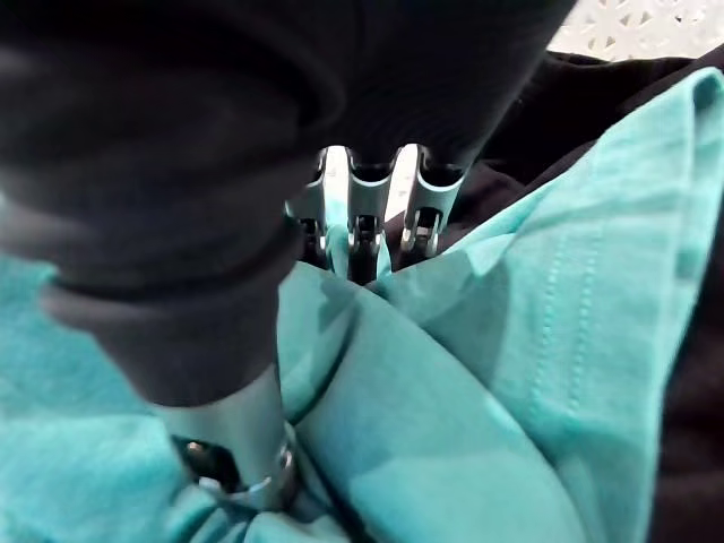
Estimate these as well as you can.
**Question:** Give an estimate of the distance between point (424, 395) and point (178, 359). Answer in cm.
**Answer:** 6.0 centimetres

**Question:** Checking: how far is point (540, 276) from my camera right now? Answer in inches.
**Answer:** 3.9 inches

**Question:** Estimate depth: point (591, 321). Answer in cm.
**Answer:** 9.2 centimetres

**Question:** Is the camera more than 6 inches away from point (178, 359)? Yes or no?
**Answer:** No

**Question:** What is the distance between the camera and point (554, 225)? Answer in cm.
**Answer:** 10.4 centimetres

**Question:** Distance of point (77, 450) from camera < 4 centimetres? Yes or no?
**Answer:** No

